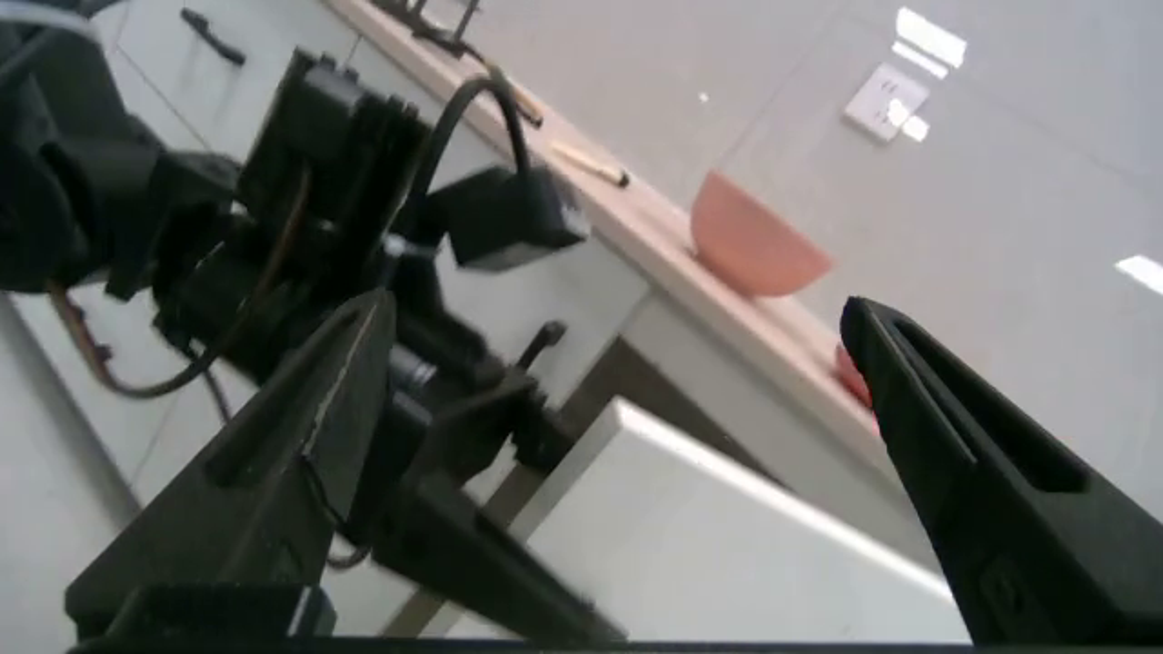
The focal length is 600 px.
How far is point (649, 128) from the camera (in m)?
1.056
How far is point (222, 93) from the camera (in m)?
0.675
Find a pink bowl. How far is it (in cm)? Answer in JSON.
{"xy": [760, 237], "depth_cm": 50.9}
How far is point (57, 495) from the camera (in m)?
0.816
